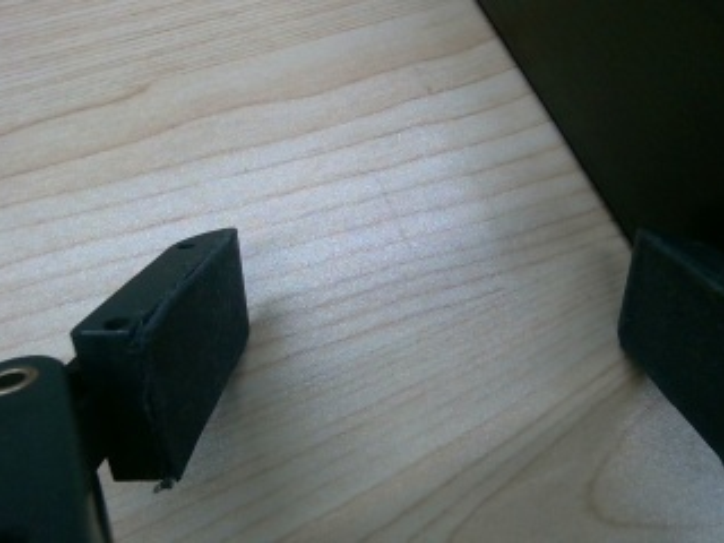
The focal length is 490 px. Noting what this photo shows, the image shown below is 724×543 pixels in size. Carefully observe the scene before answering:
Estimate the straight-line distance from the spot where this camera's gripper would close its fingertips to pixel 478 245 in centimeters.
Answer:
1.3

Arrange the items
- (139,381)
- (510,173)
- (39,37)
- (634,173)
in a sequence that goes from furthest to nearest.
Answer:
(39,37) → (510,173) → (634,173) → (139,381)

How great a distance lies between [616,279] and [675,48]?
0.05 m

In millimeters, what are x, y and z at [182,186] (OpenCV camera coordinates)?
(-42, -20, 120)

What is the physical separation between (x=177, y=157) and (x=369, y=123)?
48mm

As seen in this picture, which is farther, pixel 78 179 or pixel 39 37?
pixel 39 37

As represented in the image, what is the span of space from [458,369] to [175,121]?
93mm

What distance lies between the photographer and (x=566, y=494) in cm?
8.7

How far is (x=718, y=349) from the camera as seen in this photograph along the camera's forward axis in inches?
2.47

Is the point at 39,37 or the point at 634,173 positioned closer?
the point at 634,173

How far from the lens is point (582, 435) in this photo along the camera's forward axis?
0.297 feet

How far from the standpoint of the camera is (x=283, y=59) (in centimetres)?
13.5

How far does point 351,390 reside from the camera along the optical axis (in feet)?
0.32

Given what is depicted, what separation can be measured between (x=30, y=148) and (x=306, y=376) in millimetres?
92

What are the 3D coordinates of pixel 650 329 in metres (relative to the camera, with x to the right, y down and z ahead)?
(0.048, 0.010, 0.077)

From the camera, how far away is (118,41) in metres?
0.14

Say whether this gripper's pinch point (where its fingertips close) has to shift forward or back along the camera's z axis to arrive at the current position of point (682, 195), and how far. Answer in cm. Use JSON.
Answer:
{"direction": "back", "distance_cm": 3.1}

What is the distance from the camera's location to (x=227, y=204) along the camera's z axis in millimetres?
117

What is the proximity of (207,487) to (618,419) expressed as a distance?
0.08m

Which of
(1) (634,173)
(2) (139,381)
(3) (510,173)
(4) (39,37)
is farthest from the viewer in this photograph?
(4) (39,37)

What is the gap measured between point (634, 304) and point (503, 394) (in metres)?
0.03

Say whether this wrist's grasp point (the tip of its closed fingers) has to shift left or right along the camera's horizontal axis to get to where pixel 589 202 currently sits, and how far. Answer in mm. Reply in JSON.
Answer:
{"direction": "right", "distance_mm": 40}

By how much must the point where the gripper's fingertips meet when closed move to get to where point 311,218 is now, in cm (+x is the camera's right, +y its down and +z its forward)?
(-2.5, -0.8, 0.7)

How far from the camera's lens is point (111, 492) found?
9.1 cm

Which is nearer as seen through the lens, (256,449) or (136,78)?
(256,449)

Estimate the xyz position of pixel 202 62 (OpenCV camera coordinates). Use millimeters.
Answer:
(-43, -57, 136)

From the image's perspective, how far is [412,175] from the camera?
0.12 meters
